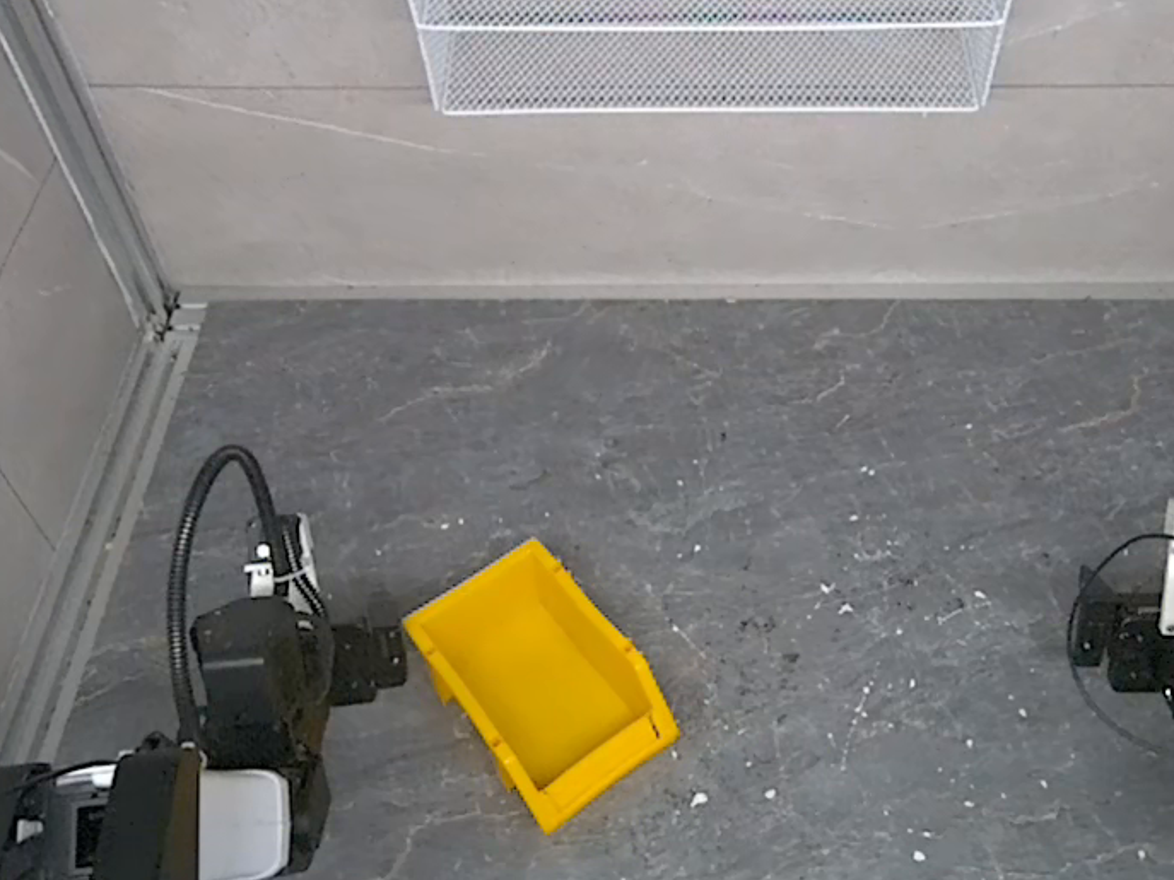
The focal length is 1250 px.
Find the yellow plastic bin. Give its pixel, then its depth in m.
(578, 708), 0.959 m
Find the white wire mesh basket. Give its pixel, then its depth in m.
(506, 16), 0.904 m
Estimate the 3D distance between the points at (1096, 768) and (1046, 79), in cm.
57.2
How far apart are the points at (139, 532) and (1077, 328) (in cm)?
88.2
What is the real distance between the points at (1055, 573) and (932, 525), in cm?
10.8
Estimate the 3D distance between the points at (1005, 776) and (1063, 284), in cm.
55.7
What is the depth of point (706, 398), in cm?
115.1
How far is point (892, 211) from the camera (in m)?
1.202
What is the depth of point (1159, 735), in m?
0.945
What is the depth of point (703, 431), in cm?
112.6
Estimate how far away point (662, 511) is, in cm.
107.5
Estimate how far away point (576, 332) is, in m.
1.202
